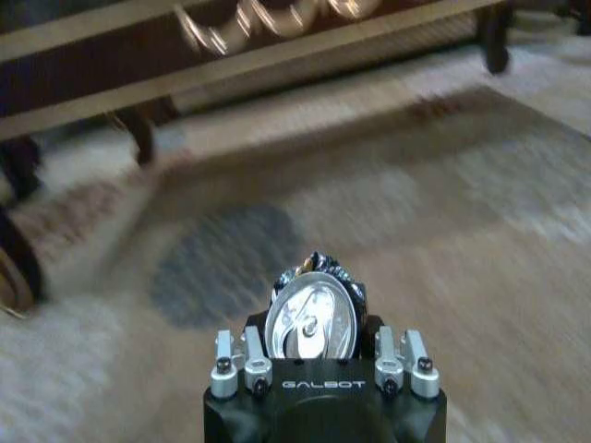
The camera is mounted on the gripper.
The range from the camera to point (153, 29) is forty-seven centimetres.
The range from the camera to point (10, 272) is sixty-seven centimetres.
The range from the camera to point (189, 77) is fifty-one centimetres.
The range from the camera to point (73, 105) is fifty-two centimetres.
